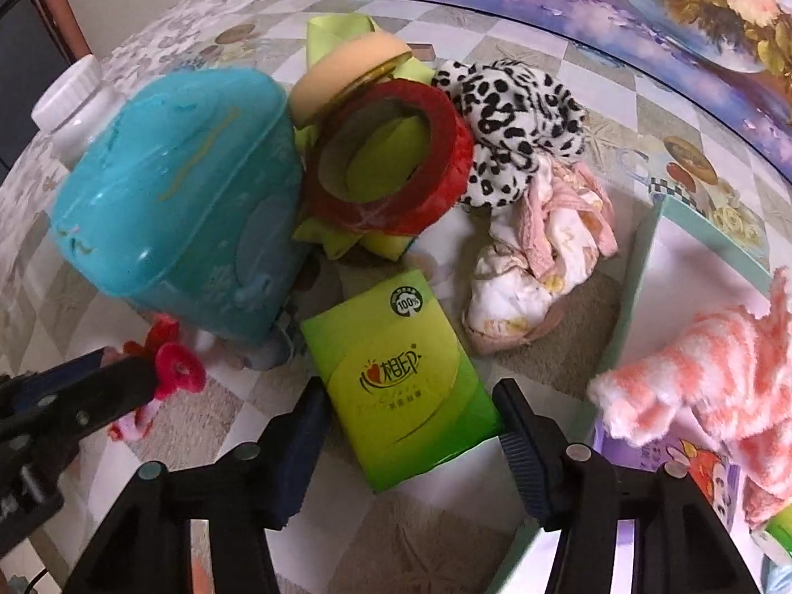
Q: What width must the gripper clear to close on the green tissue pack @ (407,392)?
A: 4.5cm, roughly.
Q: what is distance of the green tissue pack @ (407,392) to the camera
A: About 10.5cm from the camera.
